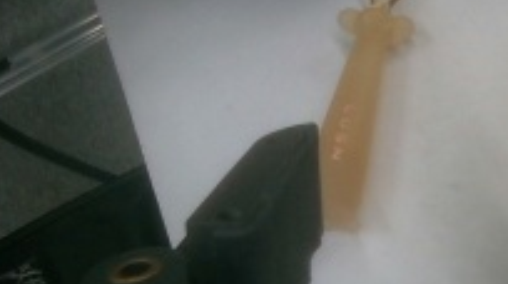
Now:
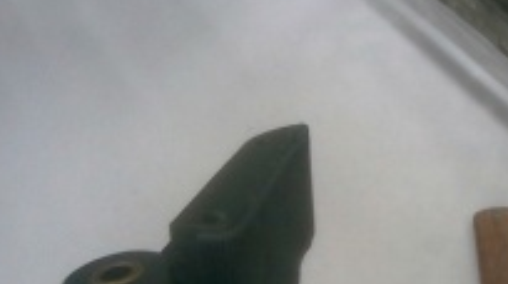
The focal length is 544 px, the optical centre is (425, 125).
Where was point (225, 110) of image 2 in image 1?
out of view
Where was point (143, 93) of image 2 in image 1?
[452, 49]
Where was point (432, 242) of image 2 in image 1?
out of view
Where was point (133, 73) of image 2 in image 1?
[434, 21]
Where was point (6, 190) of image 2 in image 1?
hidden
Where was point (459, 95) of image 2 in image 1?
out of view
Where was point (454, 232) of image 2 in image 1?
out of view
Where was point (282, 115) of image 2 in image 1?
out of view
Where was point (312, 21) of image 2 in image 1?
out of view
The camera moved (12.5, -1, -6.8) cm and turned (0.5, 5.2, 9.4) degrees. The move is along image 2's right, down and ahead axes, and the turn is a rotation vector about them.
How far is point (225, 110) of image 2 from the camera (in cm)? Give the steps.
In image 1: out of view, so can't triangulate
Depth by eye ~ 25.0 cm
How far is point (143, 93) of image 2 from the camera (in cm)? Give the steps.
In image 1: (452, 49)
Lens distortion: small
With the camera's turn undone = (452, 49) rotated by (-0.5, -5.2, -9.4) degrees = (390, 54)
Parallax in x = 390 - 143 = 247 px
Pixels from centre = 390 - 425 = -35 px
Depth = (focal length * move right - pixels from centre * move ahead) / parallax = (544 * 12.5 - (-35) * (-6.8)) / 247 = (6800 - 238) / 247 = 6562 / 247 = 26.6 cm
